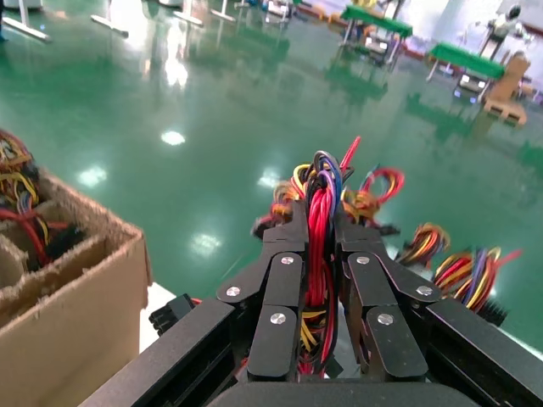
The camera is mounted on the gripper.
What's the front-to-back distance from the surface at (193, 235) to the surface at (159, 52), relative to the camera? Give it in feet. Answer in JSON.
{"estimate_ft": 5.4}
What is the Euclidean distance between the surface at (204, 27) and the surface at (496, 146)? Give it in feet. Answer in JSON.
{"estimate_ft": 11.4}
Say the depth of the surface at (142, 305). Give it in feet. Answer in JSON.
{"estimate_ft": 1.7}
